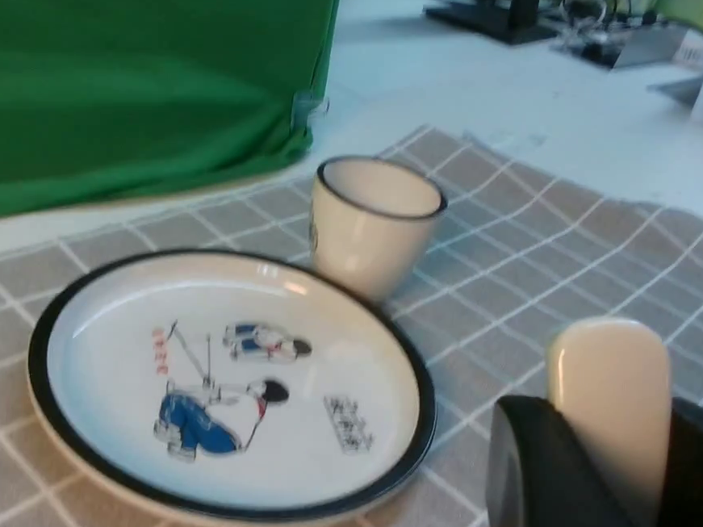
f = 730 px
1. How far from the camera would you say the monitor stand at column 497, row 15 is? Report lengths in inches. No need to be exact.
48 in
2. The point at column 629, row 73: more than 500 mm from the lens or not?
Yes
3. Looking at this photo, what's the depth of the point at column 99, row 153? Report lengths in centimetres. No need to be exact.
43 cm
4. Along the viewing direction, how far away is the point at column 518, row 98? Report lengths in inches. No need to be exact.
35 in
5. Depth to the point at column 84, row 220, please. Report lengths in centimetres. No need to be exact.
42 cm
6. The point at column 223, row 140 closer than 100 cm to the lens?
Yes
